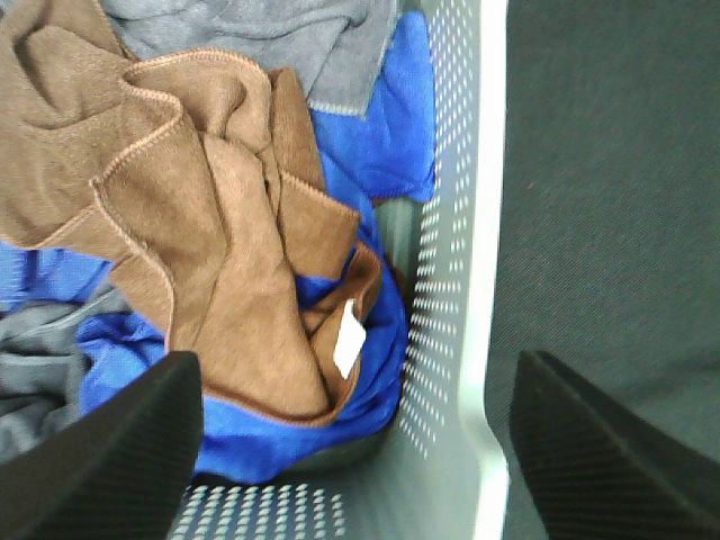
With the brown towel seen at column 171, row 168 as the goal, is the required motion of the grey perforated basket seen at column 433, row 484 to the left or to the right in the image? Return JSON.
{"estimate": "left"}
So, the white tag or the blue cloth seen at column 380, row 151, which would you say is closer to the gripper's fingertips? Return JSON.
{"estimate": "white tag"}
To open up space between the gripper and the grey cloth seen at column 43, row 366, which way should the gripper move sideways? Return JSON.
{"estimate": "right"}
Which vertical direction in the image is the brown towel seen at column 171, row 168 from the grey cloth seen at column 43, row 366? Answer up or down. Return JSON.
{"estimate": "up"}
